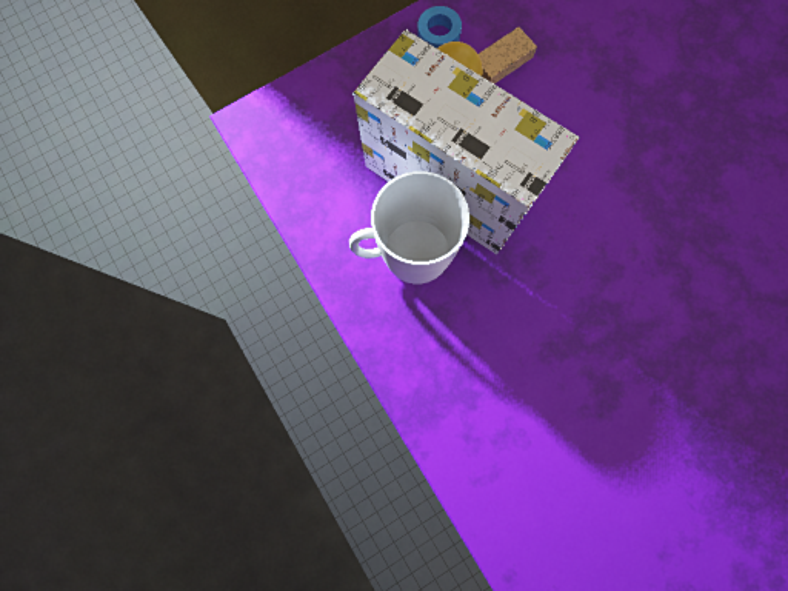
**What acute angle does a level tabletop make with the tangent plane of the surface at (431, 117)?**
approximately 0 deg

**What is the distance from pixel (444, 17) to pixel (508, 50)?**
approximately 9.6 cm

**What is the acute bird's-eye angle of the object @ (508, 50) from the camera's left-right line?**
approximately 36 deg

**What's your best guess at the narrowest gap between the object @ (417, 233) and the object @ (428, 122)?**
approximately 0.6 cm

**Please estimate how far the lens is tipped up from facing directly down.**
approximately 11 deg

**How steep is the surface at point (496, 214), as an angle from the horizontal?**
approximately 90 deg

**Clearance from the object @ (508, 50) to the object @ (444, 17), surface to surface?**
approximately 3.5 cm

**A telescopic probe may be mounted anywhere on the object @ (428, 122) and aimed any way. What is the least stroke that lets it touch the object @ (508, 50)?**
approximately 9.5 cm

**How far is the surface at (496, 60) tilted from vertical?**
approximately 89 deg

